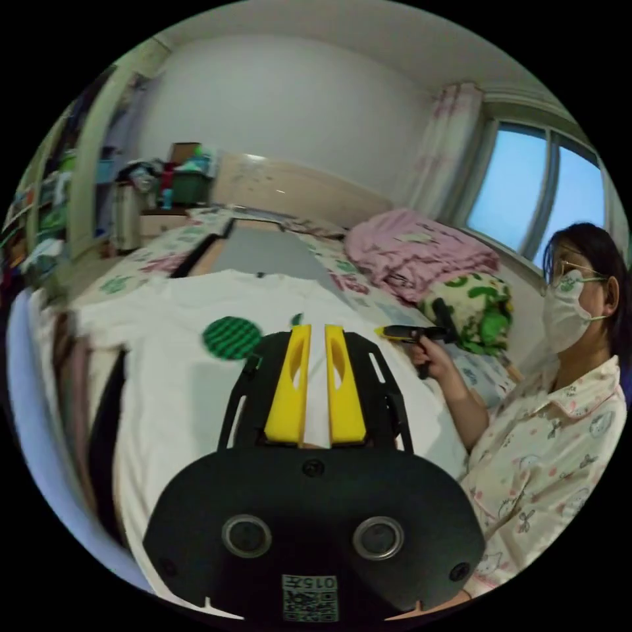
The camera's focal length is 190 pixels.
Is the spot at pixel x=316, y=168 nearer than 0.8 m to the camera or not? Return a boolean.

False

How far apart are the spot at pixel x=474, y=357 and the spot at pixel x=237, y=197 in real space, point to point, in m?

2.75 m.

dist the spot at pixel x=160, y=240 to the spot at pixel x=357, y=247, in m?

1.36 m.

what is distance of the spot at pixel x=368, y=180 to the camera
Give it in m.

2.08 m.

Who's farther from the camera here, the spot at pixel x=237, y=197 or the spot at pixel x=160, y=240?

The spot at pixel x=237, y=197.

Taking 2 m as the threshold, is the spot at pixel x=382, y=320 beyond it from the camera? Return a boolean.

False

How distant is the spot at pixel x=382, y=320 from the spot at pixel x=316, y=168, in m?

2.31 m.

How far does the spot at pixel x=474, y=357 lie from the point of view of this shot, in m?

0.77 m.

